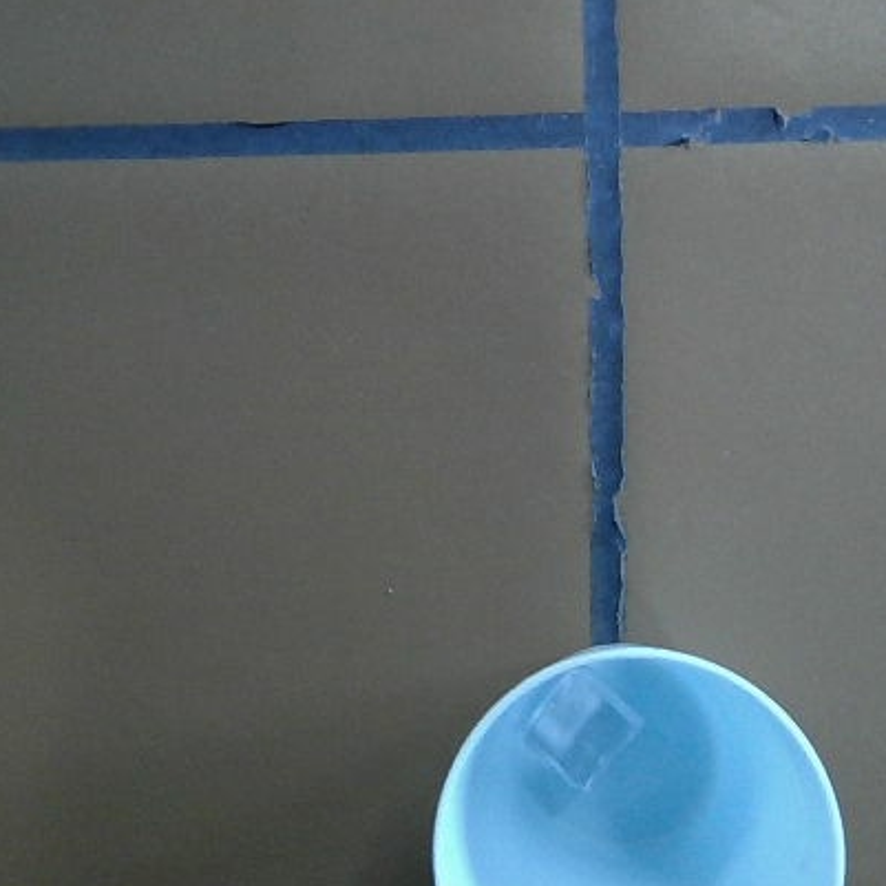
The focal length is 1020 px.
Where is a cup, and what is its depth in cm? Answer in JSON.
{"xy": [637, 827], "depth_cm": 26.7}
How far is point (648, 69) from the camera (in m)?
0.283
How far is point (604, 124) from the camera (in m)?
0.283
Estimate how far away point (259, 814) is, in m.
0.278
